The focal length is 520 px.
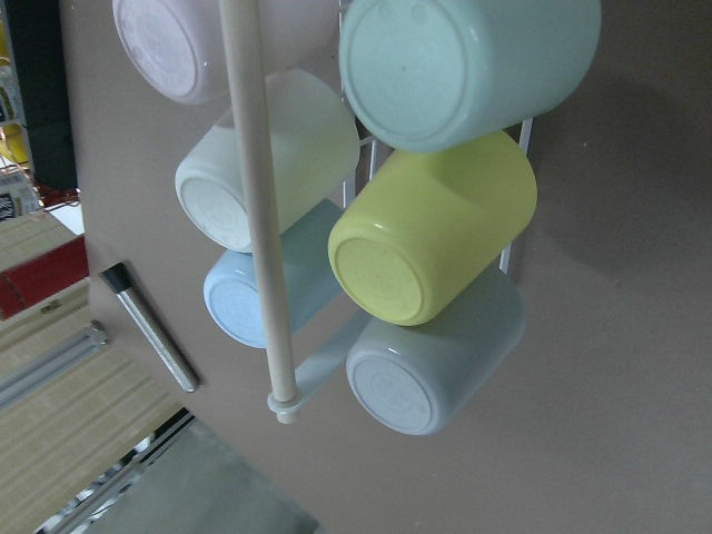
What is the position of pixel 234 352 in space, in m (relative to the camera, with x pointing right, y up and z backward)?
(-0.153, -0.102, -0.646)

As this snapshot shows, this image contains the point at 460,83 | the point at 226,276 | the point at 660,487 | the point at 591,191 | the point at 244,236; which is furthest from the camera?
the point at 660,487

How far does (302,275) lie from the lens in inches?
11.01

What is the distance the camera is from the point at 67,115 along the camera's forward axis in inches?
23.64

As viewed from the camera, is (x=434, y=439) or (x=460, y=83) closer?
(x=460, y=83)

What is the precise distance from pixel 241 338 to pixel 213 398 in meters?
0.493

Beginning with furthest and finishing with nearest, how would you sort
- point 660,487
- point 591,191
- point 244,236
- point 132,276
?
point 132,276, point 660,487, point 591,191, point 244,236

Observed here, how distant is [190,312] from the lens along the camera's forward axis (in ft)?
2.163

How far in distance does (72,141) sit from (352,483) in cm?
54.0

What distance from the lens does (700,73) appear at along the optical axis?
9.93 inches

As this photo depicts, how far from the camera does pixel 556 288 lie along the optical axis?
35.2 centimetres

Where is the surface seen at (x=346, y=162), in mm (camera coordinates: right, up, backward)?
(-5, 58, -282)

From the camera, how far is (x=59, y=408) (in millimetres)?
1205

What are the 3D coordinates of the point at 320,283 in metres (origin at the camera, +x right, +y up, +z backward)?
(-0.020, -0.007, -0.288)

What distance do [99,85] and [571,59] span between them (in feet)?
1.649

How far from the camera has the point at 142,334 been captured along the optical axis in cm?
76.8

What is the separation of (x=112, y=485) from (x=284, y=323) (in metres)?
1.248

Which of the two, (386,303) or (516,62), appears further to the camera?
(386,303)

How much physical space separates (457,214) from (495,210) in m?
0.021

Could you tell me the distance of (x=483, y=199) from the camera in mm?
212

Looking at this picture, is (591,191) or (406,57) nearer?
(406,57)

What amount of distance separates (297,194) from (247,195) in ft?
0.159

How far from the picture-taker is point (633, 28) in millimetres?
259
